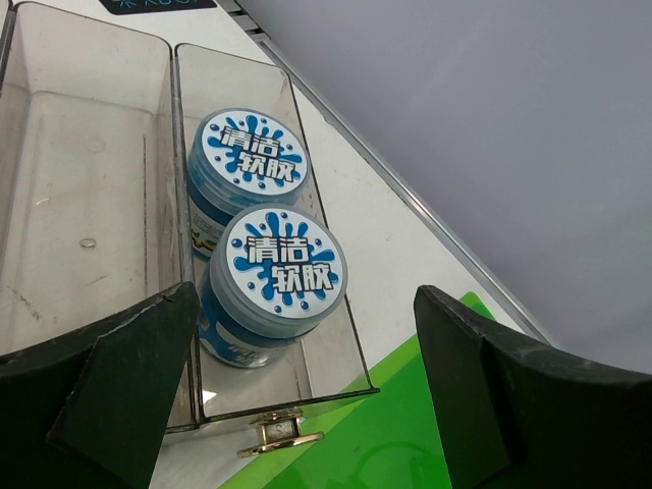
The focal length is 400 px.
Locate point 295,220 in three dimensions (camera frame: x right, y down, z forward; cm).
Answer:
(-1.1, -1.4, 20.0)

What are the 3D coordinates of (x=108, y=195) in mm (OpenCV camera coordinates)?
(-127, -32, 240)

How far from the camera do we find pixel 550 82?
31.1 centimetres

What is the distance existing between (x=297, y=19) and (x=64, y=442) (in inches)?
17.71

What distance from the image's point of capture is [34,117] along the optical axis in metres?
0.243

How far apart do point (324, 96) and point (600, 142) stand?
264 millimetres

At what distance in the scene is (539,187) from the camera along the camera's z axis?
34.9 centimetres

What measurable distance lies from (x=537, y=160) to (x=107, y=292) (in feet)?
1.121

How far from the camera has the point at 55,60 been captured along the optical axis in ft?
0.788

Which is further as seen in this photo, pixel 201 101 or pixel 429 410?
pixel 201 101

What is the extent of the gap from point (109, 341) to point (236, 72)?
0.232 metres

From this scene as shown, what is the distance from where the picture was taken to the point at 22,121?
23.3 centimetres

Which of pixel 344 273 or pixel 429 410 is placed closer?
pixel 344 273

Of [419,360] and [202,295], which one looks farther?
[419,360]

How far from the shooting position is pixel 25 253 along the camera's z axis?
8.05 inches

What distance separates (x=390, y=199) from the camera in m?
0.356

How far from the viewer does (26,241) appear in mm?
207
